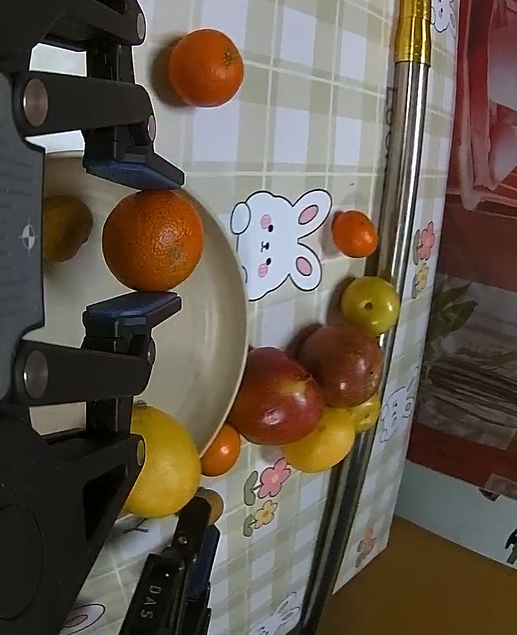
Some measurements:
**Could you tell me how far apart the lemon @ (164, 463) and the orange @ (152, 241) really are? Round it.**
5 inches

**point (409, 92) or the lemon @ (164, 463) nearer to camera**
the lemon @ (164, 463)

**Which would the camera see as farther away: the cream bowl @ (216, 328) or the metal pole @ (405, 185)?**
the metal pole

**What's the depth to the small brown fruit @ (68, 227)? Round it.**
7 inches

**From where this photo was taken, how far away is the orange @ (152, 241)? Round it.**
6 inches

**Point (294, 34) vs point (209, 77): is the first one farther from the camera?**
yes

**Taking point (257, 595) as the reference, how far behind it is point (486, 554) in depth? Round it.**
25 inches

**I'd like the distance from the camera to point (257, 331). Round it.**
12 inches

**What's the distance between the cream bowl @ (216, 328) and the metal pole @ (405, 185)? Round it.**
8 inches

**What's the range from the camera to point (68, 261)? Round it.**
8 inches

